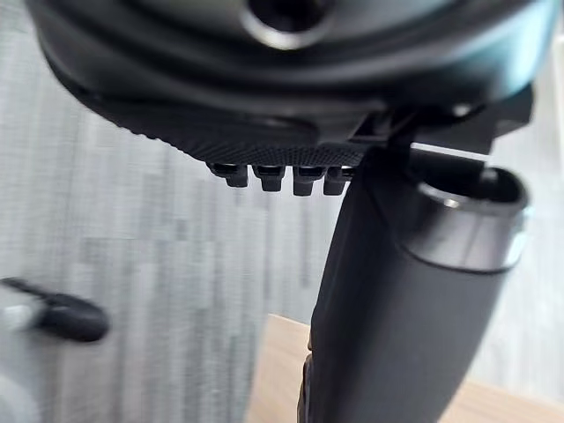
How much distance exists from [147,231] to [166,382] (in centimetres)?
31.5

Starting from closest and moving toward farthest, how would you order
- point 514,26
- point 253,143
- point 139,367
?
point 514,26 → point 253,143 → point 139,367

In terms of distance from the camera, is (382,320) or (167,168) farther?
(167,168)

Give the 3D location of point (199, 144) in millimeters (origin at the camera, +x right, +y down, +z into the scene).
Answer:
(-23, -19, 65)

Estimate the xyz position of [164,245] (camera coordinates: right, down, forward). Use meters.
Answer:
(-0.279, 0.047, 0.567)

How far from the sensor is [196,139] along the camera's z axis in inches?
2.36

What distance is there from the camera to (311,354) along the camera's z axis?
76 millimetres

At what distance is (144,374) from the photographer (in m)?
0.53

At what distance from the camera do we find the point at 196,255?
0.59m

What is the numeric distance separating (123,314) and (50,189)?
0.884 ft

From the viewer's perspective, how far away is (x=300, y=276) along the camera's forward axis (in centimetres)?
72.5

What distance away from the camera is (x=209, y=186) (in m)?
0.62

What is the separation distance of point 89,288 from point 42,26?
23.33 inches

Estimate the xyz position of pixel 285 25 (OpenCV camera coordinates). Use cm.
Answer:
(-0.1, -2.9, 3.9)

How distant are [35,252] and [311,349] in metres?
0.60

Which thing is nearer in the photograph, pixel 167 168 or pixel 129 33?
pixel 129 33

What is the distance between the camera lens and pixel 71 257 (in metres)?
0.49

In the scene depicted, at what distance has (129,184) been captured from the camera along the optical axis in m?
0.54

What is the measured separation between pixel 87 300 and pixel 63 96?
39.0 centimetres

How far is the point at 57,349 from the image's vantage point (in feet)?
1.52

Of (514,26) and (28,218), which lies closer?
(514,26)

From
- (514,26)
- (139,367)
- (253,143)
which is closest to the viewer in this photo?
(514,26)

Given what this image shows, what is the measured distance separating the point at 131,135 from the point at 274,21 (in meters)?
0.63
